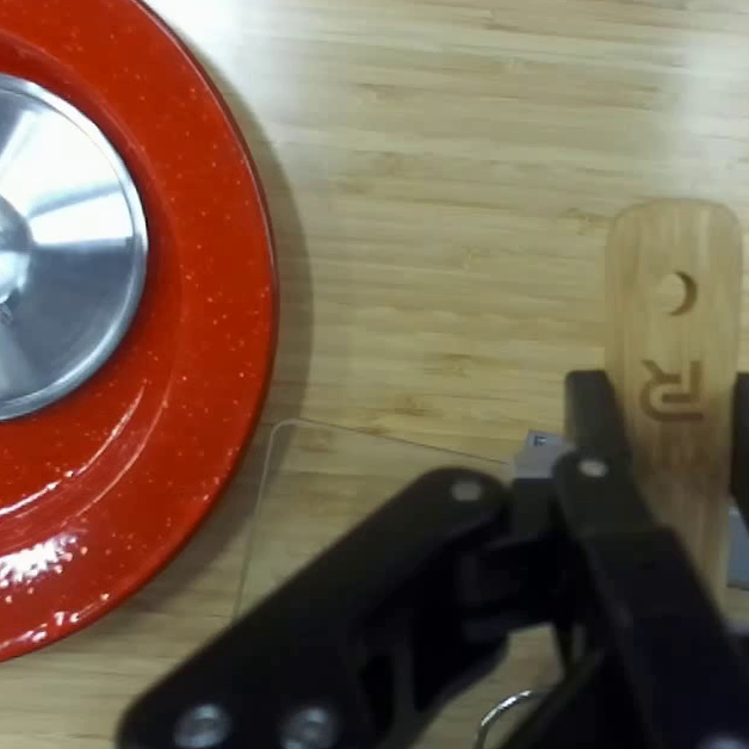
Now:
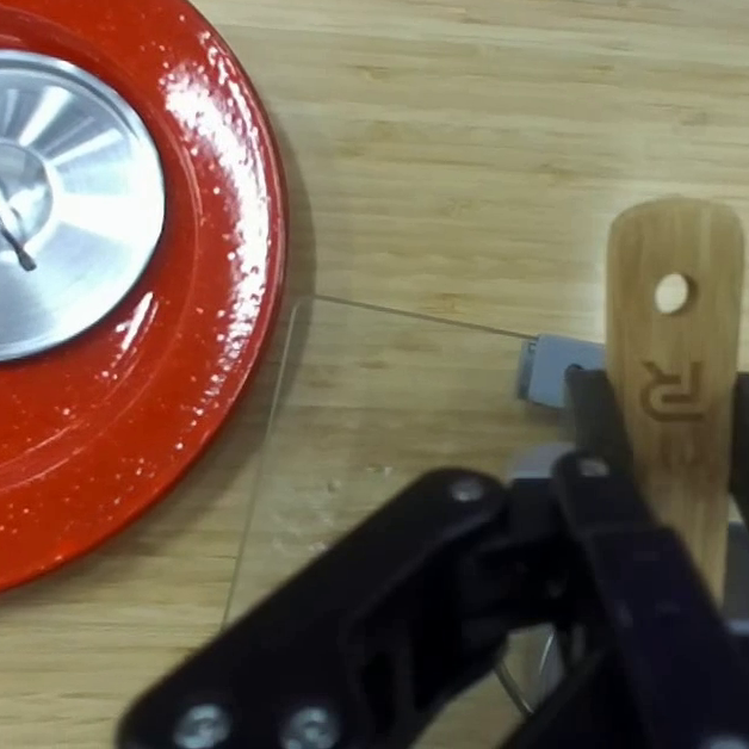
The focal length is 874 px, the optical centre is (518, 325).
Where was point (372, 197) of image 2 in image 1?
[376, 241]
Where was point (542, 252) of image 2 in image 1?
[562, 309]
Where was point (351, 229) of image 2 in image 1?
[352, 278]
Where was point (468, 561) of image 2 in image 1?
on the gripper
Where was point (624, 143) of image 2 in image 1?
[666, 183]
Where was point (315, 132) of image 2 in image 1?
[313, 165]
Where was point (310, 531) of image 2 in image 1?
hidden
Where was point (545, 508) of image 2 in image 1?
on the gripper
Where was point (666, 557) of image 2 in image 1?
on the gripper
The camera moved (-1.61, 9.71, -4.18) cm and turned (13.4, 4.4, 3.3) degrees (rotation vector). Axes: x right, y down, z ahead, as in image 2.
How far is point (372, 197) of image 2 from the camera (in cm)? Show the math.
In image 1: (376, 241)
Lens distortion: small
With the camera's turn undone = (376, 241) rotated by (-13.4, -4.4, -3.3) degrees = (306, 457)
Disparity in y = 457 - 197 = 260 px
Pixels from centre = 457 - 325 = 132 px
Depth = (focal length * move down - pixels from centre * move ahead) / disparity = (874 * 9.71 - 132 * (-4.18)) / 260 = (8486.54 - (-551.76)) / 260 = 9038.3 / 260 = 34.8 cm
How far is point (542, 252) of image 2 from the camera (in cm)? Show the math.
In image 1: (562, 309)
Lens distortion: small
With the camera's turn undone = (562, 309) rotated by (-13.4, -4.4, -3.3) degrees = (500, 516)
Disparity in y = 516 - 252 = 264 px
Pixels from centre = 516 - 325 = 191 px
Depth = (focal length * move down - pixels from centre * move ahead) / disparity = (874 * 9.71 - 191 * (-4.18)) / 264 = (8486.54 - (-798.38)) / 264 = 9284.92 / 264 = 35.2 cm
